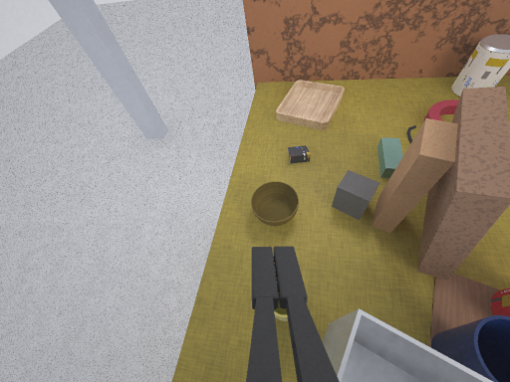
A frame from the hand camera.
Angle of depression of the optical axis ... 55 deg
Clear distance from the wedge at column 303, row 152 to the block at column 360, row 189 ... 4 in
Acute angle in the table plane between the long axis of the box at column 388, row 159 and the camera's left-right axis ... 79 deg
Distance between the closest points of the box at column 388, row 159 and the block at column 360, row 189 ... 3 in
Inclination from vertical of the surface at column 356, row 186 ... 90 deg
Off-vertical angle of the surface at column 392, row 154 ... 90 deg
